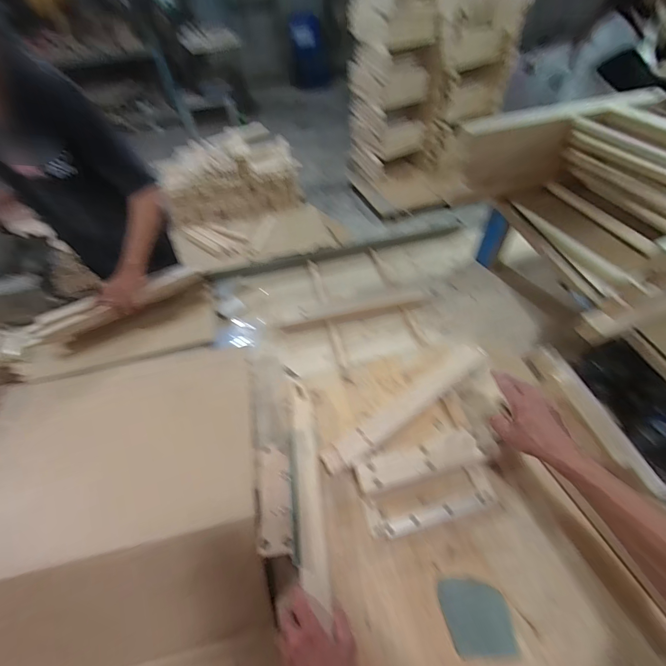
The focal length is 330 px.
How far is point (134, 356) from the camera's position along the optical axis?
0.819 metres

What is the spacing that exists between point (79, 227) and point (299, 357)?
2.632 feet

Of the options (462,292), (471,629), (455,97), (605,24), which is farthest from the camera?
(455,97)

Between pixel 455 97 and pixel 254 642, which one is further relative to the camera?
pixel 455 97

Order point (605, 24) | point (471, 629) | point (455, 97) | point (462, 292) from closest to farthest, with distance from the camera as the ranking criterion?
1. point (471, 629)
2. point (462, 292)
3. point (605, 24)
4. point (455, 97)

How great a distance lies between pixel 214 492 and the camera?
70.4cm

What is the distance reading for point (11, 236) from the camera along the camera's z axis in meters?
1.036

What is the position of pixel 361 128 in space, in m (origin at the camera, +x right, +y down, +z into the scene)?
(0.210, -1.494, 2.437)

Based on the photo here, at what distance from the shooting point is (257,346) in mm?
840

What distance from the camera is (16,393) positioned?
72.1 centimetres

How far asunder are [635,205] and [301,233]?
5.562ft

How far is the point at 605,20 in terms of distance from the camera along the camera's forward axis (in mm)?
1021

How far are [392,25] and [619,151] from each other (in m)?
1.748

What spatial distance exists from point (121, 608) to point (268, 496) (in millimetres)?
257

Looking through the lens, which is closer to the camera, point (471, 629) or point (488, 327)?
point (471, 629)

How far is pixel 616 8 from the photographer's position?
3.361 ft

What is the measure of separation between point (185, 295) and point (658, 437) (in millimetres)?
1097

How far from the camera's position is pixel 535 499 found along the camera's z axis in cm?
57.9

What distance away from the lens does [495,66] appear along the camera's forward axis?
2054mm

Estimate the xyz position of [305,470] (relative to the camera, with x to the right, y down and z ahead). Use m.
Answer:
(-0.048, 0.243, 0.590)

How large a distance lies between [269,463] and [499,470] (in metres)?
0.419

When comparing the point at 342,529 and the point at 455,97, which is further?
the point at 455,97

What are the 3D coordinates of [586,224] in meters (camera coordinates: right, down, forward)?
(0.598, -0.257, 0.787)
